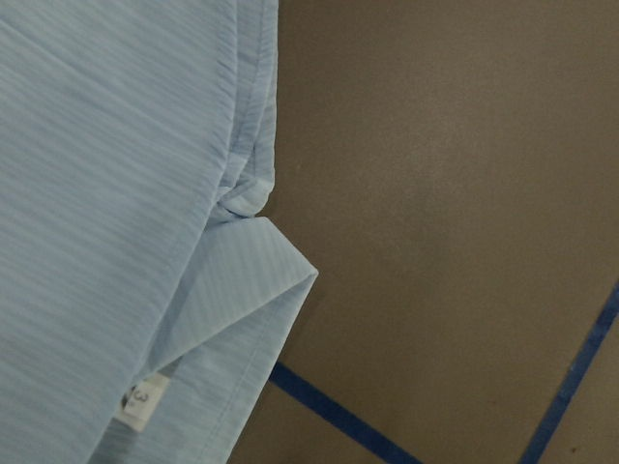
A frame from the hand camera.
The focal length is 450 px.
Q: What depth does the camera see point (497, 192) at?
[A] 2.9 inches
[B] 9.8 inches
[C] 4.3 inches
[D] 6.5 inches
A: [B] 9.8 inches
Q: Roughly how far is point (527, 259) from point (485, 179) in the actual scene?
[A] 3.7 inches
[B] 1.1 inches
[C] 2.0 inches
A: [C] 2.0 inches
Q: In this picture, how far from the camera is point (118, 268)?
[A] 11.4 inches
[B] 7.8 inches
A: [B] 7.8 inches
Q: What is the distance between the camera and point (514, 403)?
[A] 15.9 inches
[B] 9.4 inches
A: [B] 9.4 inches
